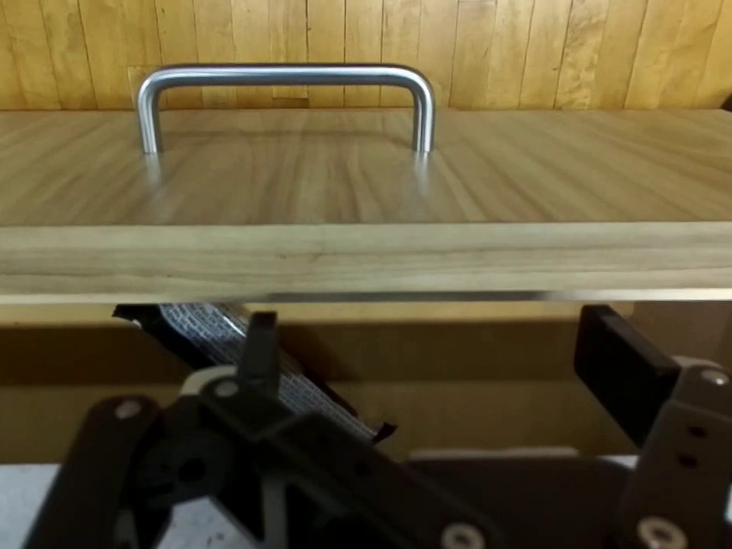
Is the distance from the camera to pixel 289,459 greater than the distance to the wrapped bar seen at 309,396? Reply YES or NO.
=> NO
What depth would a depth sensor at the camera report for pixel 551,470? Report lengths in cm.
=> 10
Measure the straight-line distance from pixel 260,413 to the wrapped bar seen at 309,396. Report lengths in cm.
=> 18
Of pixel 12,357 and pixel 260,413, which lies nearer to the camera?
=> pixel 260,413
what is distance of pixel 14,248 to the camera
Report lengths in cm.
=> 14
